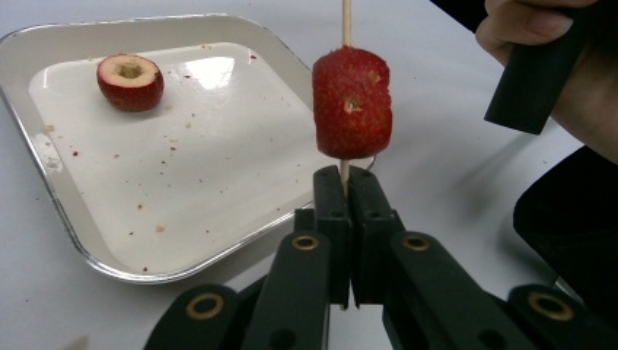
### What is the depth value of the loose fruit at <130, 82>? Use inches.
5.9

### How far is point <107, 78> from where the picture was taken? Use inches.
5.8

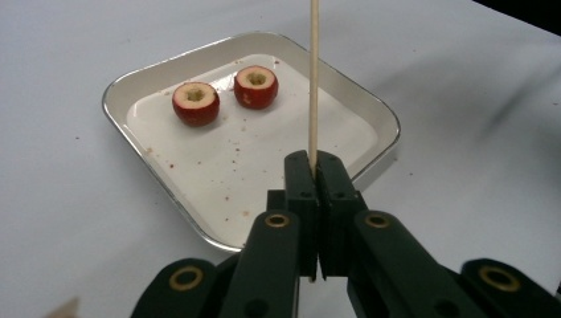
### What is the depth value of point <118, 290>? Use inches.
5.0

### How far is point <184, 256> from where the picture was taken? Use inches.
5.5

